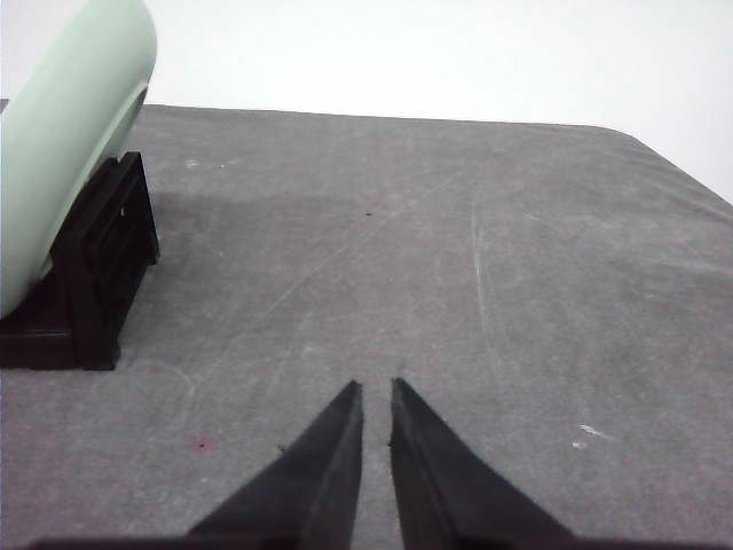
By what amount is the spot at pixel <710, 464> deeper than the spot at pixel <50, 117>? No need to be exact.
61 millimeters
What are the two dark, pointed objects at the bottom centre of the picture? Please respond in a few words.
The gripper's fingers
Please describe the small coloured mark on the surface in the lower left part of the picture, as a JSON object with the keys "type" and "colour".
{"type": "spot", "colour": "pink"}
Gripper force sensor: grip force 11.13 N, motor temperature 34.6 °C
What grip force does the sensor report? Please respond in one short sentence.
The reported grip force is 11.13 N.
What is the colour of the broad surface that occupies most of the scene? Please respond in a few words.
Dark grey
